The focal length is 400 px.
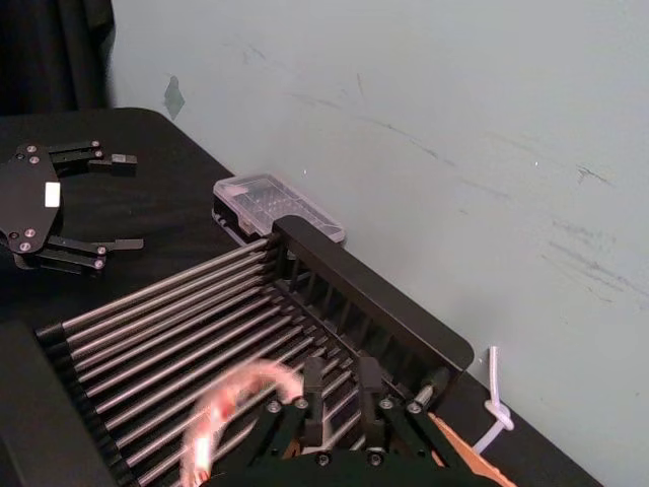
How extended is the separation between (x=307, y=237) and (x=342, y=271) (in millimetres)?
52

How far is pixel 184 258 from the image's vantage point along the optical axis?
45.1 cm

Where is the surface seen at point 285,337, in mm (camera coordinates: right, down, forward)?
(-39, 82, 371)

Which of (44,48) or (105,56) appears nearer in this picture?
(44,48)

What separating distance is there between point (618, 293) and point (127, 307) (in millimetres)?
361

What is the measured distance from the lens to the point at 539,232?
0.316 metres

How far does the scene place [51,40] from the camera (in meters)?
0.761

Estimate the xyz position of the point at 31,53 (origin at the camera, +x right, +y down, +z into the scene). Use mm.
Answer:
(-579, -386, 778)

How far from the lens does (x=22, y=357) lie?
0.229 metres

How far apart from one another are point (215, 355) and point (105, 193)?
0.308 metres

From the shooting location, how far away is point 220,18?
53.7 cm

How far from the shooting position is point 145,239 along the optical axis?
464 mm

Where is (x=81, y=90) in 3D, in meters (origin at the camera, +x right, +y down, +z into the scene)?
(-0.513, -0.332, 0.827)

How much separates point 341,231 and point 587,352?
0.863 feet

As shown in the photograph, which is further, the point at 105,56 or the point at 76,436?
the point at 105,56

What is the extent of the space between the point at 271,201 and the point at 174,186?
0.568 ft

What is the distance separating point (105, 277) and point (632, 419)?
485 millimetres

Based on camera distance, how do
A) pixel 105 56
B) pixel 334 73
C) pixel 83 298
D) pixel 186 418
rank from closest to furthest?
pixel 186 418, pixel 83 298, pixel 334 73, pixel 105 56

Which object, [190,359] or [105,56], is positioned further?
[105,56]

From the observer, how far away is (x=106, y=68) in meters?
0.897

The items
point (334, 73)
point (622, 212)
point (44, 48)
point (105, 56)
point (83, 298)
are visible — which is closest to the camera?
point (622, 212)

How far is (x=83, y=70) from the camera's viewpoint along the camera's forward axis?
31.75 inches

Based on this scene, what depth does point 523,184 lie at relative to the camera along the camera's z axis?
0.314 metres
